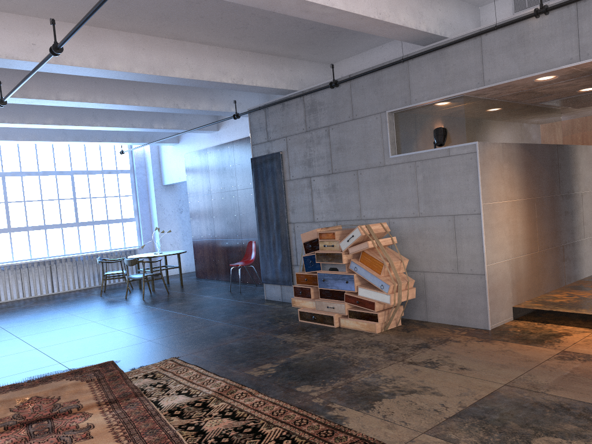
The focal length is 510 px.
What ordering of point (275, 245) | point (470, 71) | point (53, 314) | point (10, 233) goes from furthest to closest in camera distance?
point (10, 233), point (53, 314), point (275, 245), point (470, 71)

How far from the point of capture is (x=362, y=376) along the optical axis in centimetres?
468

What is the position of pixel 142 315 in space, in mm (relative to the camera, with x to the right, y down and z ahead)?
(-2944, 1381, 8601)

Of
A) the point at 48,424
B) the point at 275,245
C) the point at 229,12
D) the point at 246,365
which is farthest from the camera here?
the point at 275,245

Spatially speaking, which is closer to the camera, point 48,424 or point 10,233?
point 48,424

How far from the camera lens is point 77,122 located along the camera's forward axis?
31.7 feet

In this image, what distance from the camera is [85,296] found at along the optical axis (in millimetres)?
11516

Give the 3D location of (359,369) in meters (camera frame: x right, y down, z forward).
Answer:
(0.40, 1.30, 4.88)

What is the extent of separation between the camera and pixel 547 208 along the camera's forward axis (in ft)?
22.5

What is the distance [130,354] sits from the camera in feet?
20.2

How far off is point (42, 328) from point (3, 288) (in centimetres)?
444

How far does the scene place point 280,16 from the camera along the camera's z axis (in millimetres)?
6375

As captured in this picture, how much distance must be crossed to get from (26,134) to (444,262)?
30.5 feet

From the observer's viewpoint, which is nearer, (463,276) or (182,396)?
(182,396)

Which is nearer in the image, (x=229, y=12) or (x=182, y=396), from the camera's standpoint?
(x=182, y=396)

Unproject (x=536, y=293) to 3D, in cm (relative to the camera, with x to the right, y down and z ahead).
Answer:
(283, 78, 662)

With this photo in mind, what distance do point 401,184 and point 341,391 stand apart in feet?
10.2

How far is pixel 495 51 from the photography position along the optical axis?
5.47m

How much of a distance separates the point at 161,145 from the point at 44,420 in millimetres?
10635

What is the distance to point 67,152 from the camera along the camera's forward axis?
12964 mm

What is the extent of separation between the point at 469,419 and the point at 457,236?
9.25 ft

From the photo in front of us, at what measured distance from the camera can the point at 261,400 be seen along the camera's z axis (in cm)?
423

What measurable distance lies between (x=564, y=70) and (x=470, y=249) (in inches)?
82.7
